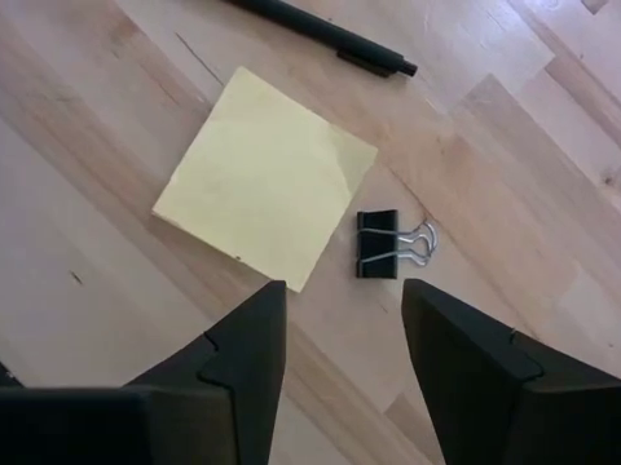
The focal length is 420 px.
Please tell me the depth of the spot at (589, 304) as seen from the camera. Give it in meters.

0.229 meters

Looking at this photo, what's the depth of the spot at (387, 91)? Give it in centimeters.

22.4 centimeters

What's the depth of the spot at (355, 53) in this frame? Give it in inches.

8.6 inches

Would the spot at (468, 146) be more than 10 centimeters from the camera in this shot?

yes

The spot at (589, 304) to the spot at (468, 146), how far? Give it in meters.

0.109 meters

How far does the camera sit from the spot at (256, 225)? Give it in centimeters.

19.1 centimeters

